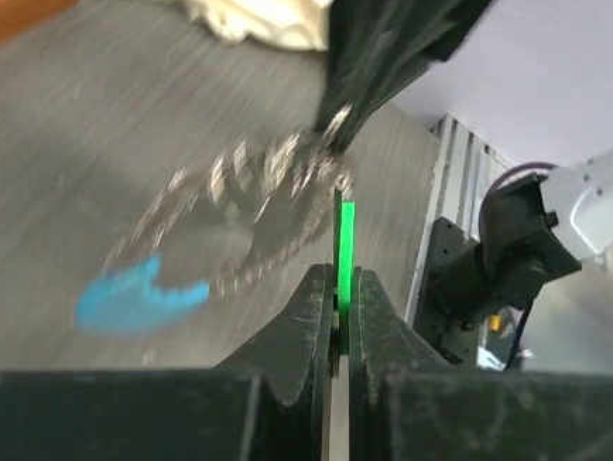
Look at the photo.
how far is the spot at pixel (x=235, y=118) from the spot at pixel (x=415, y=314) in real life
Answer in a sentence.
My estimate is 25 centimetres.

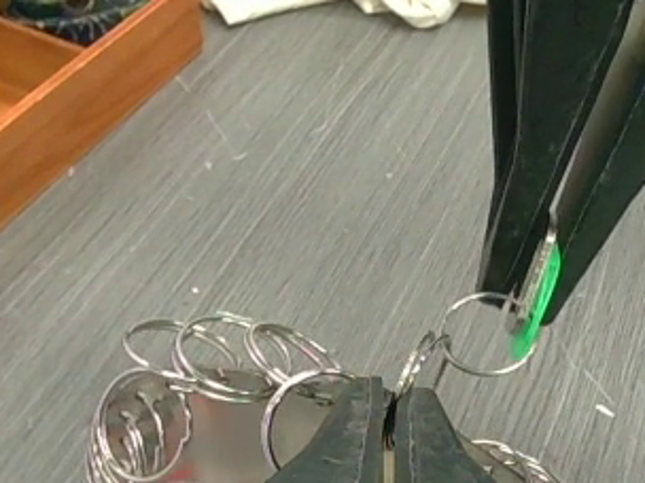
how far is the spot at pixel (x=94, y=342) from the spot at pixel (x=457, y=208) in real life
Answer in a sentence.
My estimate is 19 centimetres.

